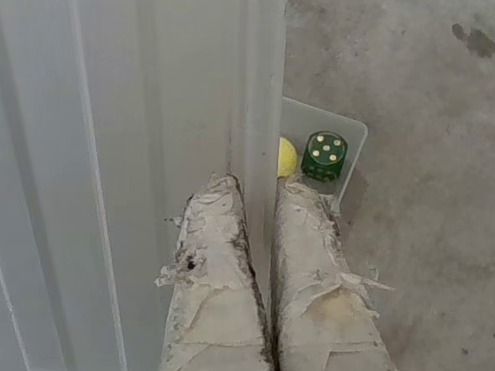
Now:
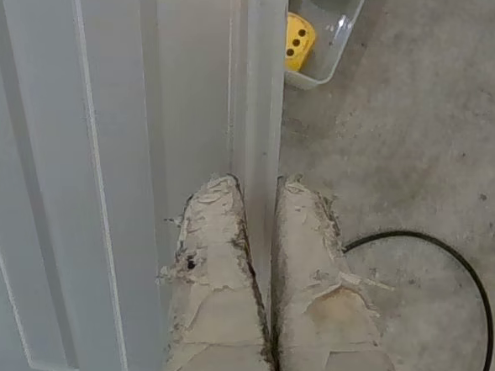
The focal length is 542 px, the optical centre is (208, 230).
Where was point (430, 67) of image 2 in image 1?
[406, 241]
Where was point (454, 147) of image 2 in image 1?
[434, 307]
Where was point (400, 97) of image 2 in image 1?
[383, 265]
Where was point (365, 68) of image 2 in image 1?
[352, 241]
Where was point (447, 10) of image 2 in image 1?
[416, 197]
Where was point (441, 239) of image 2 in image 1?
out of view
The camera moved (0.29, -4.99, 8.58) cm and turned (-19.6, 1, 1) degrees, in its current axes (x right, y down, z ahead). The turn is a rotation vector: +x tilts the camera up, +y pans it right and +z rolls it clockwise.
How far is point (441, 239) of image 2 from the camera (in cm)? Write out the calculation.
Same point in image 1: out of view, so can't triangulate
Estimated depth ≈ 57.3 cm
